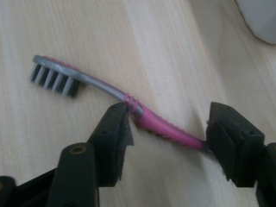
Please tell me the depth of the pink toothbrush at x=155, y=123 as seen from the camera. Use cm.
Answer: 10.9 cm from the camera.
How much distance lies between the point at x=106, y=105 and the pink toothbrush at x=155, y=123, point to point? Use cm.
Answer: Approximately 3.2 cm.
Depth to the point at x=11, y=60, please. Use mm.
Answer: The point at x=11, y=60 sits about 121 mm away.
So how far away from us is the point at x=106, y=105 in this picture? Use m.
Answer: It's about 0.117 m away.
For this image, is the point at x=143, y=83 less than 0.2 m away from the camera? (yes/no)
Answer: Yes.
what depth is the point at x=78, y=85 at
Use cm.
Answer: I'd say 11.5 cm.
